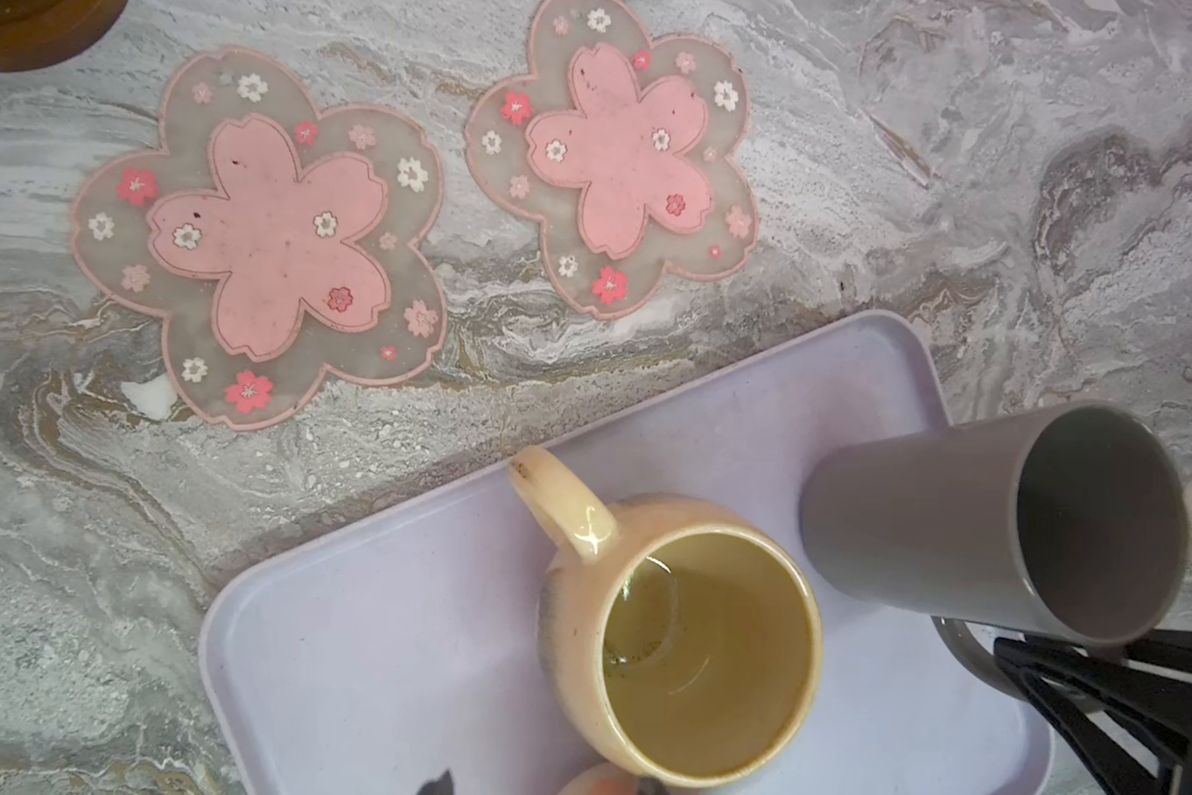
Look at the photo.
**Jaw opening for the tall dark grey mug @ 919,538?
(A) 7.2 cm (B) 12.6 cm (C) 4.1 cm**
A

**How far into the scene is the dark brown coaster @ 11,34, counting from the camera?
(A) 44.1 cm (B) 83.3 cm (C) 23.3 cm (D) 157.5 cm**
C

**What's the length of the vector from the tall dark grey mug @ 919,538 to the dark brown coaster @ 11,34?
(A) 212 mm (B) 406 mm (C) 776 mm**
B

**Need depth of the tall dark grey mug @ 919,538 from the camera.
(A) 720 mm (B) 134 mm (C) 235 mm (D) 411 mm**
C

